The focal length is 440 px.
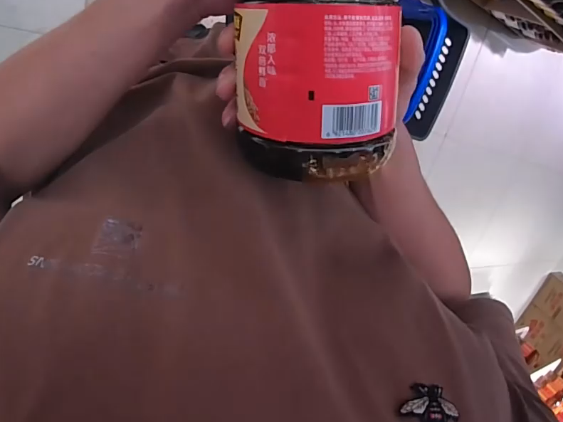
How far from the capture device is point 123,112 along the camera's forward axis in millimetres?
357

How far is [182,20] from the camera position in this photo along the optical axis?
27.7cm

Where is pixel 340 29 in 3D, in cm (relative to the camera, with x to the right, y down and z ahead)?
(3.0, -8.7, 19.8)

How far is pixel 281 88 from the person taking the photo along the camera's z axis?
0.713 feet

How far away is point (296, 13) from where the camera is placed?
7.76 inches

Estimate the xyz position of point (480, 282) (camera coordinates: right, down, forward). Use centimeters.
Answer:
(201.8, 77.9, 410.1)

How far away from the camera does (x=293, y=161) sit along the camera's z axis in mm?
235

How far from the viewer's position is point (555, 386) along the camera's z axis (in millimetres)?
3086

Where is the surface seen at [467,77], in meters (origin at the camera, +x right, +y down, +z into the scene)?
(1.014, -0.685, 2.122)

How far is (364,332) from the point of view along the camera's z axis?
0.215 m

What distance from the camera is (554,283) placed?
213.42 inches

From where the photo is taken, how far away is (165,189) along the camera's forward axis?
24.0 cm

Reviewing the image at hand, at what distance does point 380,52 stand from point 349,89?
0.086 ft
